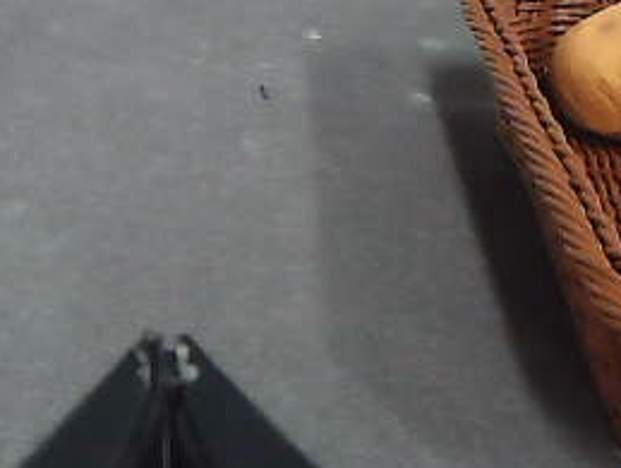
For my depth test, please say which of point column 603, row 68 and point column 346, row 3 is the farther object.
point column 346, row 3
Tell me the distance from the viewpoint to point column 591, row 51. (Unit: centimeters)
46.7 cm
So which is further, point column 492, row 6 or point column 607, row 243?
point column 492, row 6
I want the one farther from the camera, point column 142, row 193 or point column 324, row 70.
point column 324, row 70
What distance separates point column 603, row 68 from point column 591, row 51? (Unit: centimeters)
0.9 cm
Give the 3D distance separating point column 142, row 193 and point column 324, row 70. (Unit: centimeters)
15.8 cm
